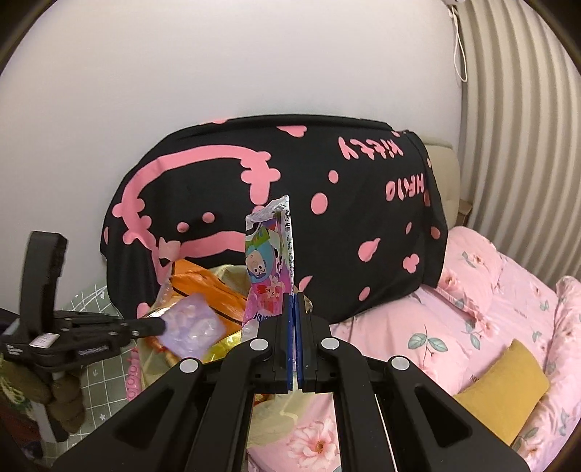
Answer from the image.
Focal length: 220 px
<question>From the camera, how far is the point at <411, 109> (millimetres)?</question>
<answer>Its depth is about 731 millimetres.</answer>
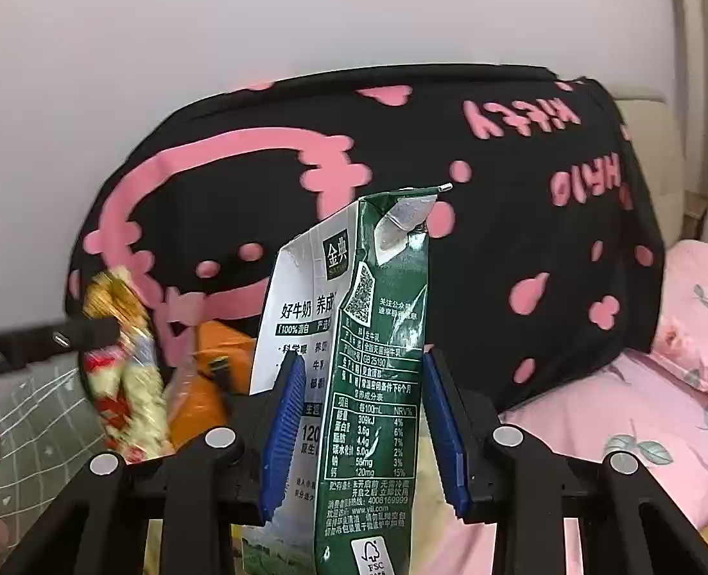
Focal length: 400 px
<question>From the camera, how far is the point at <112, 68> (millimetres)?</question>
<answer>Its depth is about 327 millimetres.</answer>
